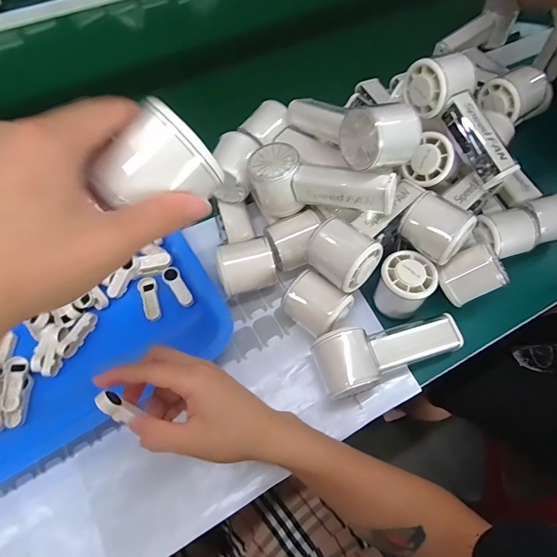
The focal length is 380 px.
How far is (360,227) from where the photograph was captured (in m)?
0.391

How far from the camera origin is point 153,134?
0.222 metres

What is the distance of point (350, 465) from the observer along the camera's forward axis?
0.316 meters

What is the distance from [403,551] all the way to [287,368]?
0.630ft

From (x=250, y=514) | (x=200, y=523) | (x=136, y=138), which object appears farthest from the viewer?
(x=250, y=514)

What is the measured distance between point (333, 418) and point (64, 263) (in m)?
0.294

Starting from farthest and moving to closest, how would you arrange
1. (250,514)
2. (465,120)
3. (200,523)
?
(250,514) → (465,120) → (200,523)

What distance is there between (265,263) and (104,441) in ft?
0.766

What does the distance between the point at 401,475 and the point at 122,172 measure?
32.8cm

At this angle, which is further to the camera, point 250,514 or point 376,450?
point 376,450

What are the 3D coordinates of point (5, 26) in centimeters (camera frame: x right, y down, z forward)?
(-47.9, -44.3, 72.9)

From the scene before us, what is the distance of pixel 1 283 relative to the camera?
0.516 ft

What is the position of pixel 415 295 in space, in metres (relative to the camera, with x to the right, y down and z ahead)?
(0.139, 0.017, 0.376)

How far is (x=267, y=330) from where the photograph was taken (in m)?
0.423

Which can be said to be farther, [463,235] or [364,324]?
[364,324]

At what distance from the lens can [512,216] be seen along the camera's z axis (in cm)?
43.6

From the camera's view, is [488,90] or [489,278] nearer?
[489,278]

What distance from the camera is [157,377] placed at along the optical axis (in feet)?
0.974

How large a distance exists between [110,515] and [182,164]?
0.318 meters

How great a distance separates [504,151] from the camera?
1.279 feet

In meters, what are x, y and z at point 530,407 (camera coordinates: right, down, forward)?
(0.392, 0.201, 0.562)

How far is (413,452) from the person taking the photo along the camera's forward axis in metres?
1.040

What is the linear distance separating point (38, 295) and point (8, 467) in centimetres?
30.9
